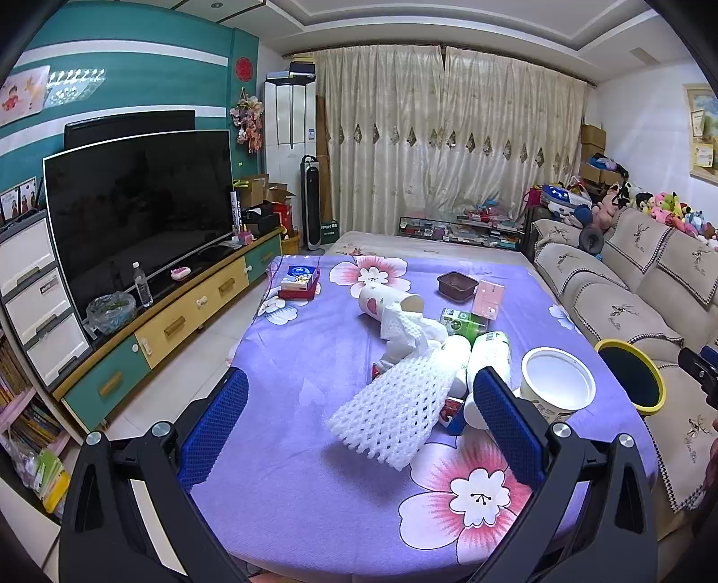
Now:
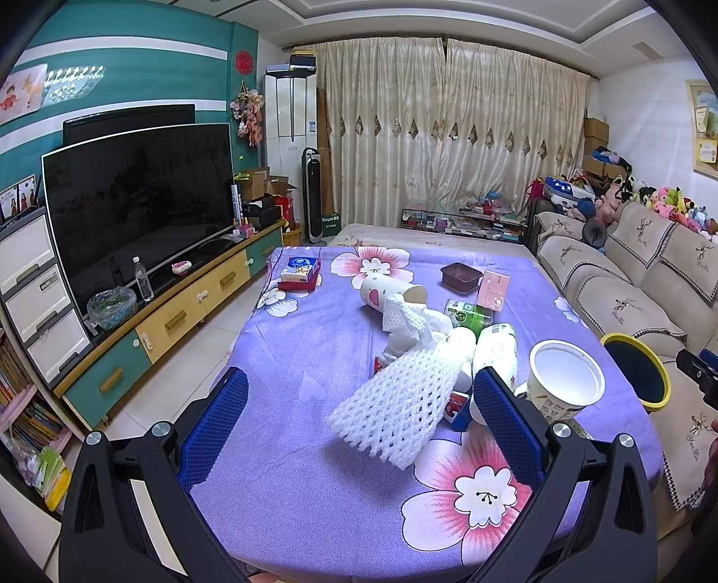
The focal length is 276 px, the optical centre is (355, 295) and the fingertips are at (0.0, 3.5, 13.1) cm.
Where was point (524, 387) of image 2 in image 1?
[518, 393]
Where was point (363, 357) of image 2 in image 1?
[361, 364]
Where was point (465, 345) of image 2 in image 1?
[459, 352]
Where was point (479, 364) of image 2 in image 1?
[476, 368]
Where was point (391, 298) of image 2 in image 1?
[389, 307]
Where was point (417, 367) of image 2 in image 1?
[413, 374]
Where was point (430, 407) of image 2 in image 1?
[425, 411]
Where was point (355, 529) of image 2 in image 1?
[355, 529]
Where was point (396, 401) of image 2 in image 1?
[393, 405]
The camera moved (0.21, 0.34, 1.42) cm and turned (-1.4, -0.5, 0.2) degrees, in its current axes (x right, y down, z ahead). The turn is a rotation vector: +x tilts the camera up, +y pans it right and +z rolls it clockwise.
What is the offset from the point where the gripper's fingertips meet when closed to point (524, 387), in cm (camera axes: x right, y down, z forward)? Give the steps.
Same point in image 1: (518, 393)
Lens distortion: too large to triangulate
Estimated depth ≈ 27.6 cm
Right of the camera ≈ 20.6 cm
Down from the camera ≈ 11.2 cm
From the fingertips = (right, down, depth) - fingertips = (20.6, 11.2, 27.6) - (0.0, 3.5, 13.1) = (20.6, 7.7, 14.5) cm
Between the fingers? no
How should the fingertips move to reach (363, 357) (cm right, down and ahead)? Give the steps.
Same point in image 1: (361, 364)
Lens distortion: small
Without the rotation = (361, 364) rotated by (1.4, 0.5, -0.2) degrees = (364, 357)
Parallax in x = 364 - 363 = 1 px, too small to triangulate
Estimated depth ≈ 36.8 cm
Right of the camera = (x - centre x) · depth / focal length = (363 - 355) · 36.8 / 276 = 1.1 cm
Down from the camera = (y - centre y) · depth / focal length = (357 - 295) · 36.8 / 276 = 8.3 cm
From the fingertips = (right, down, depth) - fingertips = (1.1, 8.3, 36.8) - (0.0, 3.5, 13.1) = (1.1, 4.8, 23.7) cm
Between the fingers? no
